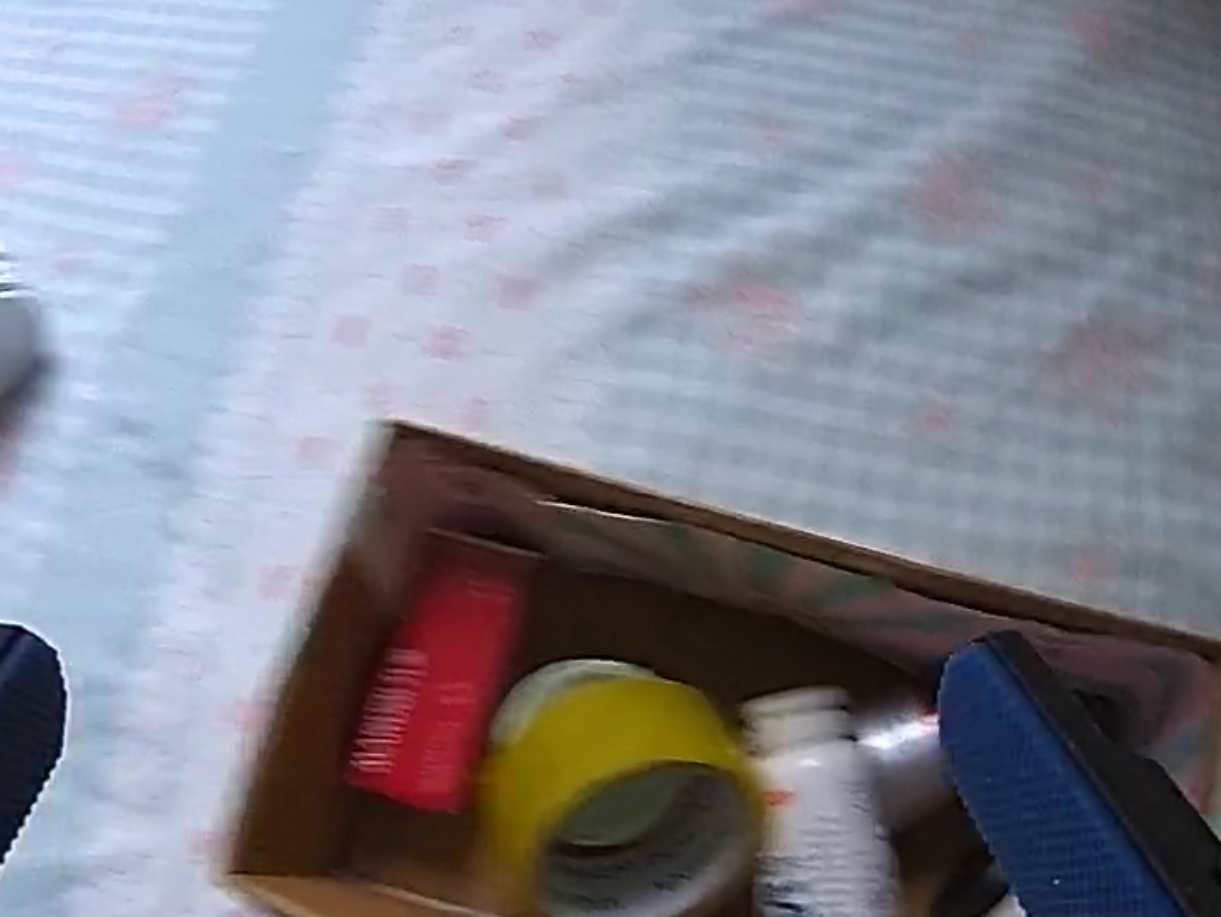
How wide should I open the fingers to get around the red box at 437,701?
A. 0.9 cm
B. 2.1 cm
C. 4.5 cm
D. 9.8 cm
C
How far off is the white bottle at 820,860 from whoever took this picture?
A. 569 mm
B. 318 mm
B
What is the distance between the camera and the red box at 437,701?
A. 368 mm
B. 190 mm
A
